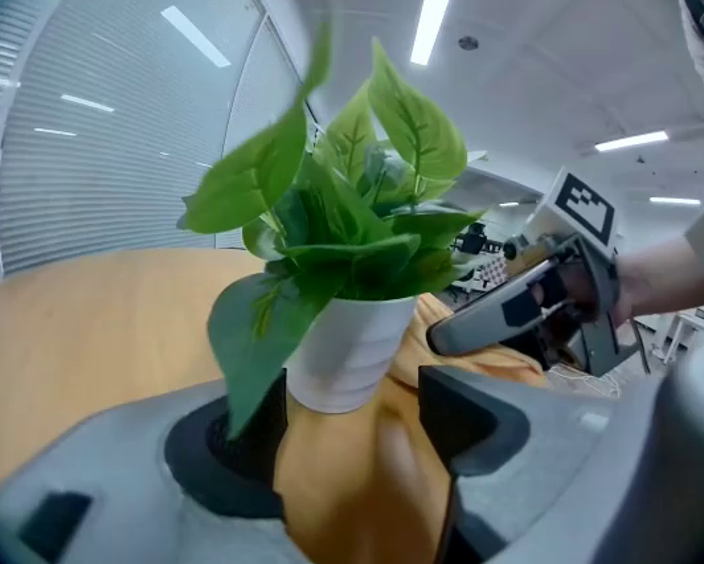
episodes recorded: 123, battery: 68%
Q: From this vantage point, how far off is the white flower pot seen at (350, 348)?
A: Roughly 0.099m.
Q: Depth to the point at (311, 113), please.
A: Roughly 2.211m from the viewpoint.
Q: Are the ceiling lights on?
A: Yes, they're on.
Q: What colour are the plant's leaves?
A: Green.
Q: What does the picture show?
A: A leafy green plant in a white pot sits between a gripper's jaws on a table, with an orange cloth and another hand-held gripper nearby.
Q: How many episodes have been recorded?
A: 123 episodes.
Q: What's the distance from my viewpoint to the point at (295, 363)?
A: Around 0.131m.
